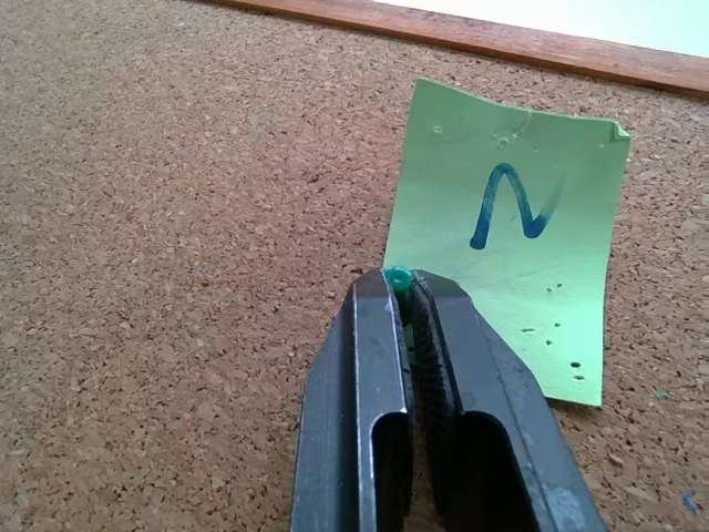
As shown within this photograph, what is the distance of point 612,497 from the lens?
80 mm

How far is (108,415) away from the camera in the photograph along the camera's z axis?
3.81 inches

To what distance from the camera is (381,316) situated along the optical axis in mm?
73

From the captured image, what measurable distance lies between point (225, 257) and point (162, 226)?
0.078 feet

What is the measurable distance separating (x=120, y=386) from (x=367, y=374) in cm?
6.8

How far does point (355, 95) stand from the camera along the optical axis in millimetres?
147

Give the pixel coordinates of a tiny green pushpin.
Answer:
(397,276)

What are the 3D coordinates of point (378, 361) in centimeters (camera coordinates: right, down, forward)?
(0.4, 1.4, 6.5)

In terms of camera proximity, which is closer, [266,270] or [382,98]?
[266,270]

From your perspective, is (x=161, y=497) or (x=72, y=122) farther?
(x=72, y=122)

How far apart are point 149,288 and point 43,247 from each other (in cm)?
4.0

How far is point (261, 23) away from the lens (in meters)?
0.179

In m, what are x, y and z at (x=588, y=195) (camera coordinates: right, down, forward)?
(0.058, -0.017, 0.105)

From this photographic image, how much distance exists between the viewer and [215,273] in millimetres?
114

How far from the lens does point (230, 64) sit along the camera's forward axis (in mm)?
165

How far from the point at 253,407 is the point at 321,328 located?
0.076ft

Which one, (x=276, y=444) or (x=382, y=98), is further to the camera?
(x=382, y=98)

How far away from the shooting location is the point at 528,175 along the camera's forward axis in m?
0.105

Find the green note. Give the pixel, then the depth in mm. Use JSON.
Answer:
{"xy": [511, 267], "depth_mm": 108}
